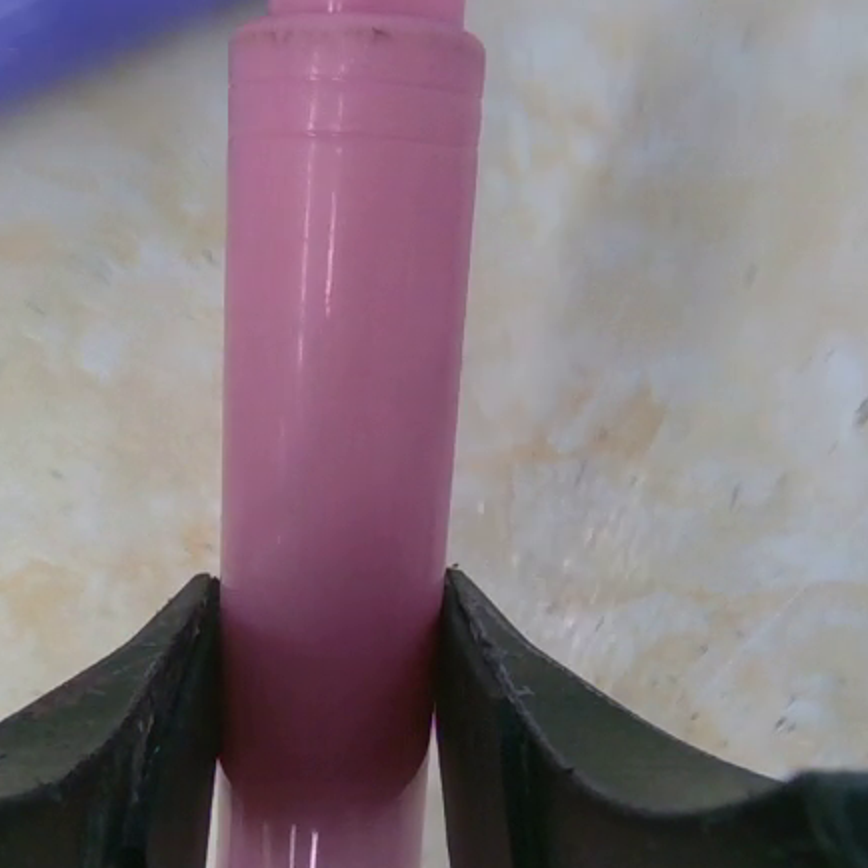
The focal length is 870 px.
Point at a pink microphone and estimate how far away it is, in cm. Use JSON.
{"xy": [359, 63], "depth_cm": 9.6}
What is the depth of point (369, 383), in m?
0.105
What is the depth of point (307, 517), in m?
0.109
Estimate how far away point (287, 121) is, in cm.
9.9
